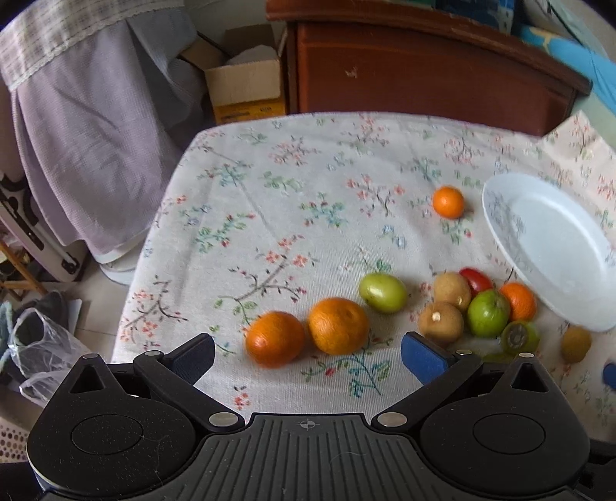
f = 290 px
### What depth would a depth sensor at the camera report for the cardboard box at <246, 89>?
The cardboard box at <246, 89> has a depth from the camera of 0.399m.

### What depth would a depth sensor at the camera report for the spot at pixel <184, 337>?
The spot at pixel <184, 337> has a depth from the camera of 0.168m.

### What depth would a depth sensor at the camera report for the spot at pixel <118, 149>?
The spot at pixel <118, 149> has a depth from the camera of 0.362m.

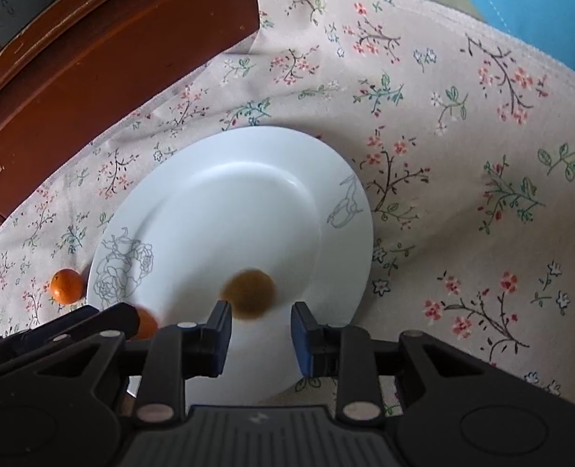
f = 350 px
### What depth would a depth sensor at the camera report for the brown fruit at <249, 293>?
The brown fruit at <249, 293> has a depth from the camera of 0.196m.

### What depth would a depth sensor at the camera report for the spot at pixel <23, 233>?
The spot at pixel <23, 233> has a depth from the camera of 0.329m.

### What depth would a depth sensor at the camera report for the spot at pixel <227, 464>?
The spot at pixel <227, 464> has a depth from the camera of 0.045m.

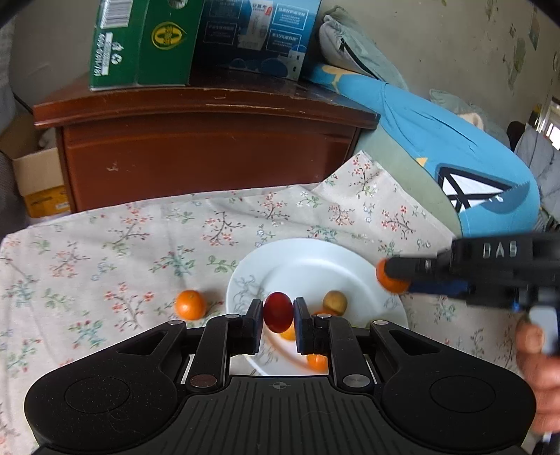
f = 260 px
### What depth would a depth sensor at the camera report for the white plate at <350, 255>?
The white plate at <350, 255> has a depth from the camera of 0.336m.

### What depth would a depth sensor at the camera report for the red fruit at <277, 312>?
The red fruit at <277, 312> has a depth from the camera of 0.141m.

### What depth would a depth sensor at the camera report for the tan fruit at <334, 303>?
The tan fruit at <334, 303> has a depth from the camera of 0.256m.

